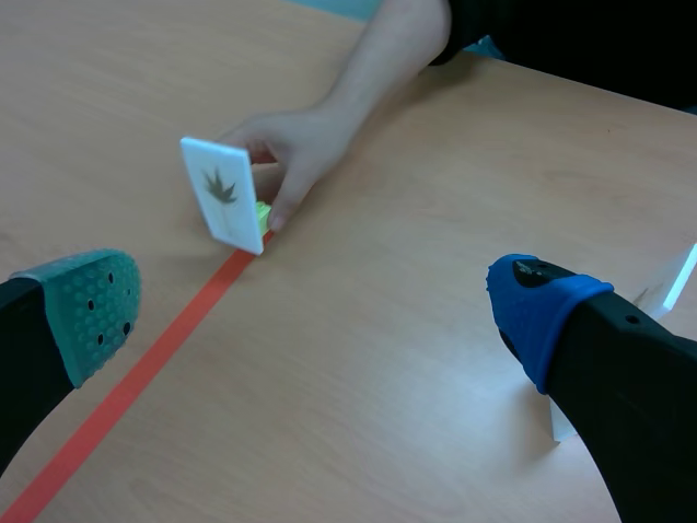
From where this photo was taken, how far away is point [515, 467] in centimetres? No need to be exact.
32 cm or so.

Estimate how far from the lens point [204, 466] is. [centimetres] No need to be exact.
31 cm or so.

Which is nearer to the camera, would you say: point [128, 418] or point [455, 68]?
Point [128, 418], I think.

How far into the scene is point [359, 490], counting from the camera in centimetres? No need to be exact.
31 cm or so.

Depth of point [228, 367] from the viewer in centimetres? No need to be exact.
Approximately 35 cm.

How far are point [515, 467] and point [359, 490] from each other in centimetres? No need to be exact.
I get 12 cm.

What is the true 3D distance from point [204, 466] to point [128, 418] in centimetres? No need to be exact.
Straight line: 7 cm.

